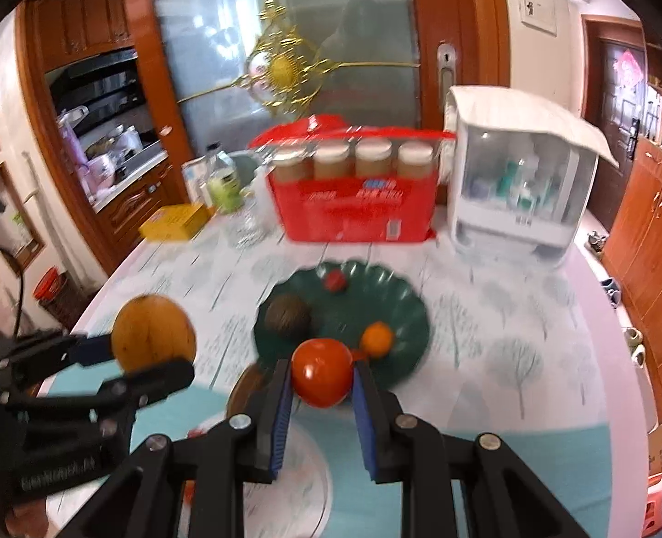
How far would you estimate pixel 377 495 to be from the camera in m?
0.220

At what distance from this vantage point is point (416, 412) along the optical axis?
0.943 feet

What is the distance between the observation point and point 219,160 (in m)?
0.586

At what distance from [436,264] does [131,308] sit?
45.8cm

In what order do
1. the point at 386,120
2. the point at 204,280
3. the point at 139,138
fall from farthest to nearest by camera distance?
the point at 139,138
the point at 386,120
the point at 204,280

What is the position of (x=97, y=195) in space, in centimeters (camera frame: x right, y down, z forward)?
(-122.8, -43.2, 107.1)

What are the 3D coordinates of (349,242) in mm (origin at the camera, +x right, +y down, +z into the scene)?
(35, -51, 532)

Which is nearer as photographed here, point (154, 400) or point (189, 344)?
point (154, 400)

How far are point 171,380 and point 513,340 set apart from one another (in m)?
0.416

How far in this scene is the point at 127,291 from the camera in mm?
508

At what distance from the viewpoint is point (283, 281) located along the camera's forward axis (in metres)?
0.441

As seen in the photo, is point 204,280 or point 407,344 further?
point 204,280

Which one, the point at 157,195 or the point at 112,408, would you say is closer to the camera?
the point at 112,408

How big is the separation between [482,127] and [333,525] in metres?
0.521

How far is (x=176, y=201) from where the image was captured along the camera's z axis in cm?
167.5

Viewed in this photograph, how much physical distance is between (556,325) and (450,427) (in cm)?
25.9

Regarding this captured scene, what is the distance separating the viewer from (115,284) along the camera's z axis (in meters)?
0.536

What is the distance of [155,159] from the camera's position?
1.433m

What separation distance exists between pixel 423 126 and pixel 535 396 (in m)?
0.547

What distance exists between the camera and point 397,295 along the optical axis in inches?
16.11

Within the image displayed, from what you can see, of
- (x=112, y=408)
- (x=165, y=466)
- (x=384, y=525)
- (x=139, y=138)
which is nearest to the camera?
(x=165, y=466)

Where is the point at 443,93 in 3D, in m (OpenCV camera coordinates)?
(0.237, -0.374, 0.472)

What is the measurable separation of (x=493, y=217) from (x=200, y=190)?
0.657 m
